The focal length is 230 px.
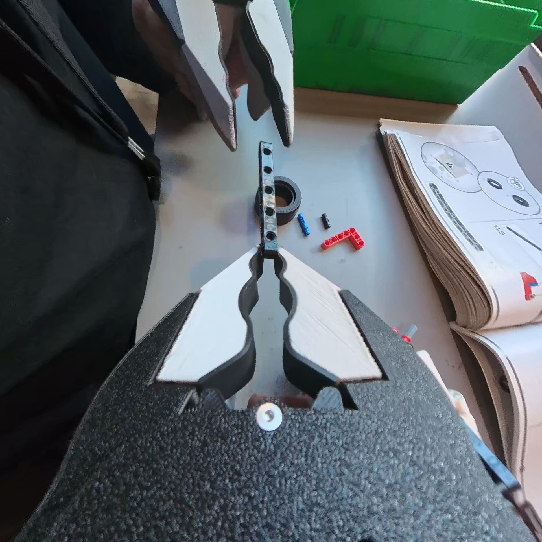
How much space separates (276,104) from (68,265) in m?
0.18

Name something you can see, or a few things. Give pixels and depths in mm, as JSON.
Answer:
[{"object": "red L-shaped beam", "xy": [343, 235], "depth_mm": 228}, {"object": "open instruction book", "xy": [469, 220], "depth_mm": 229}, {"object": "blue pin", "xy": [303, 224], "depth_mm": 228}, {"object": "black pin", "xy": [325, 220], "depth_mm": 233}, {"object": "long black lego beam", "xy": [268, 199], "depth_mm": 139}, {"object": "green bin", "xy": [410, 44], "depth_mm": 254}]

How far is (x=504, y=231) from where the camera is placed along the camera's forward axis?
0.750 ft

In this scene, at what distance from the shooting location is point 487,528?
0.04m

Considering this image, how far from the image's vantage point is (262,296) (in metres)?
0.20

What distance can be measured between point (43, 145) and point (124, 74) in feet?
0.63

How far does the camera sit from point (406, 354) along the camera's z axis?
7.1cm

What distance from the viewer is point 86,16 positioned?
0.20 m

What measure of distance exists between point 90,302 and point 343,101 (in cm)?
36.1

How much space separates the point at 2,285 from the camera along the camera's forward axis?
101mm

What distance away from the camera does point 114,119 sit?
0.16 m

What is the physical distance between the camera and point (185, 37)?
5.52 inches

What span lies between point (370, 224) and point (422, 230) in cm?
5.2

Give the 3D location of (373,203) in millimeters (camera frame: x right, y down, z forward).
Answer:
(115, -75, 256)

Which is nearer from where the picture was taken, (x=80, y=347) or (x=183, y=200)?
(x=80, y=347)

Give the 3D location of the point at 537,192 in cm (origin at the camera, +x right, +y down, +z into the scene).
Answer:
(33.7, -10.0, 28.8)

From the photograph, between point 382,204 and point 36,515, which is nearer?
point 36,515

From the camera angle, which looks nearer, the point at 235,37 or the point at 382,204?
the point at 235,37
